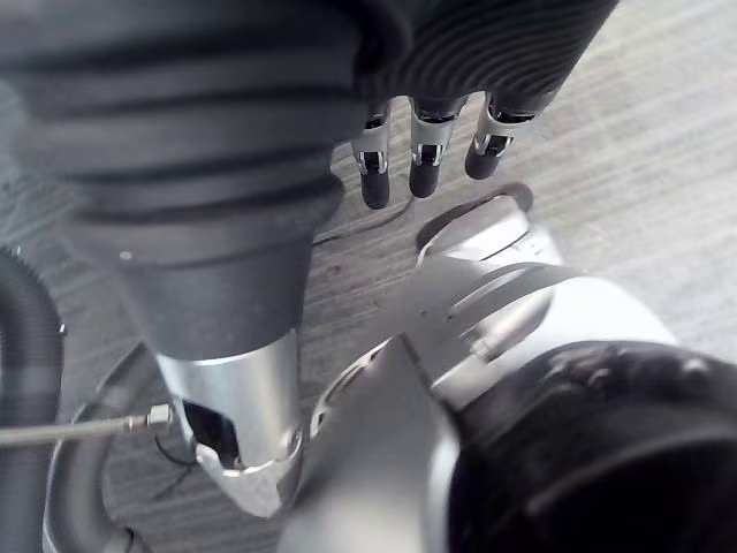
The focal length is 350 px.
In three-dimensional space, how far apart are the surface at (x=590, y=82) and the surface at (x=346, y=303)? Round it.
50 centimetres
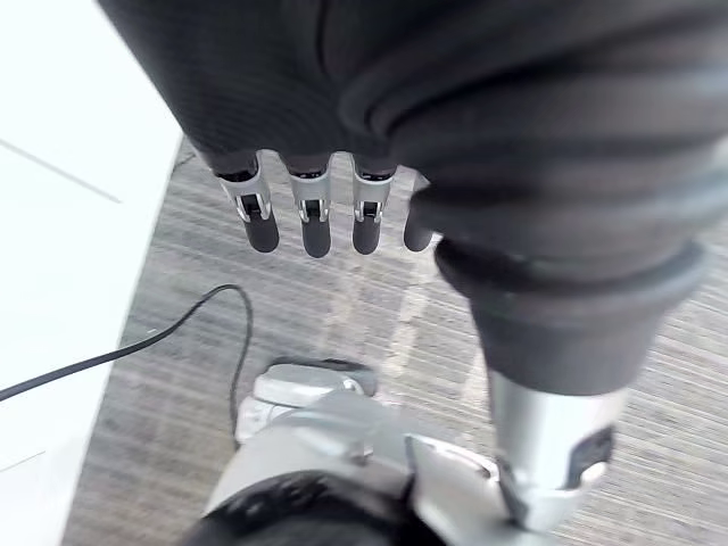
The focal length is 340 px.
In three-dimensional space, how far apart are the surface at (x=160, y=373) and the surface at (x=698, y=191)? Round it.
78 centimetres
